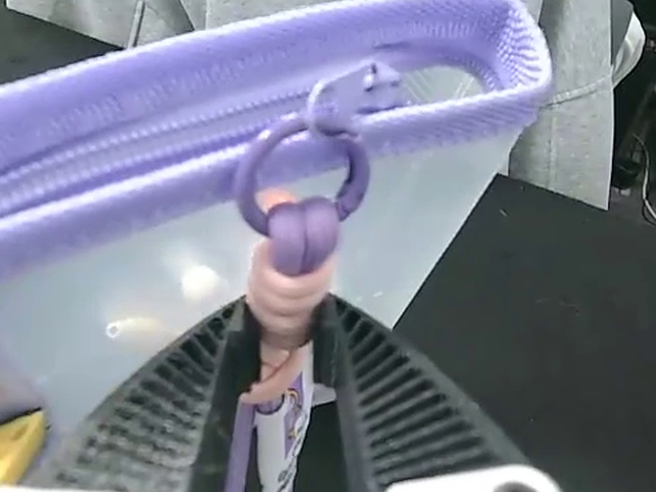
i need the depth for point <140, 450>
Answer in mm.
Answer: 91mm.
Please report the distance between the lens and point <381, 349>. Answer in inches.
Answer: 4.4in.
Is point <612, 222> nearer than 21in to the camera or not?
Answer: Yep.
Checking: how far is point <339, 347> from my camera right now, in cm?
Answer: 11.4cm.
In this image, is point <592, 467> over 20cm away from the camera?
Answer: Yep.
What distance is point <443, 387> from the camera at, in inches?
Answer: 4.1in.
